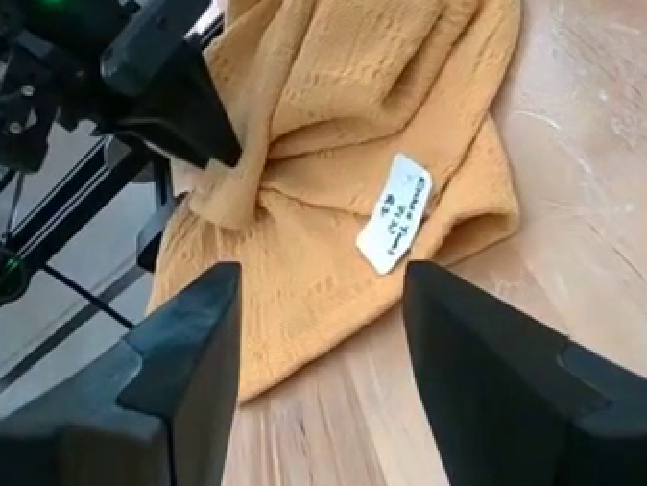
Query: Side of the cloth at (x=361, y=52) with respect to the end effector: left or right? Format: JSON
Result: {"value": "right"}
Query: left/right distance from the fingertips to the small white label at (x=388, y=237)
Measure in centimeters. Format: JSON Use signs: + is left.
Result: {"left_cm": -4.1}
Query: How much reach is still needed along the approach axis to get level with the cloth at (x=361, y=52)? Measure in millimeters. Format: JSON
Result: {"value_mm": 220}
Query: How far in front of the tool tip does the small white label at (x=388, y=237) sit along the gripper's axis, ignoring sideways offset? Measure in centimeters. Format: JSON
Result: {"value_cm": 14.8}
